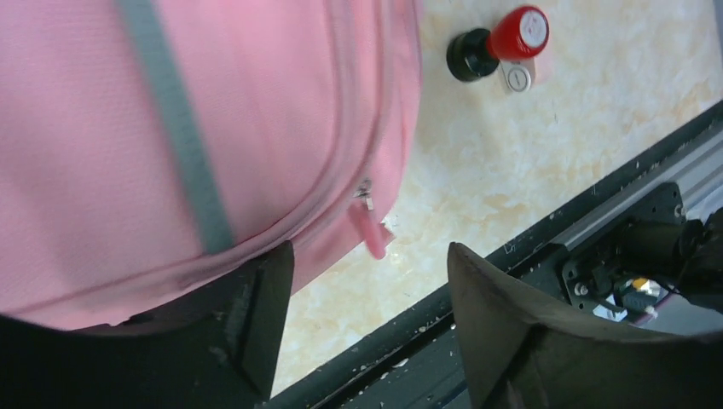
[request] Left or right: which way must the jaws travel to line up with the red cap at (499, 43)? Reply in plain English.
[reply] It's right for the red cap at (499, 43).
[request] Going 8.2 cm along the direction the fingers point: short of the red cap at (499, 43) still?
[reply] yep
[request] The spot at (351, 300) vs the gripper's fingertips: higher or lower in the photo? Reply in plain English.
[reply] In the photo, the spot at (351, 300) appears lower than the gripper's fingertips.
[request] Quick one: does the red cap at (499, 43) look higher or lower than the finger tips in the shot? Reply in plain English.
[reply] In the shot, the red cap at (499, 43) appears higher than the finger tips.
